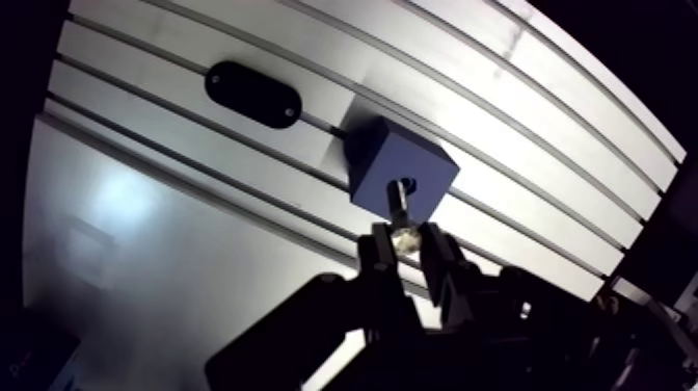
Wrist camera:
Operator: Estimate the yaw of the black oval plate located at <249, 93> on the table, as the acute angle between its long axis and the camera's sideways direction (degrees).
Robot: about 27°
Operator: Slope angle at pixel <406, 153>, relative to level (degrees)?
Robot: about 3°
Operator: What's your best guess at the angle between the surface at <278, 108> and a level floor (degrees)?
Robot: about 7°
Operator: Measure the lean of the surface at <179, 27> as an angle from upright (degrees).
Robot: about 90°
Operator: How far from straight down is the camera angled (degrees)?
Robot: about 21°
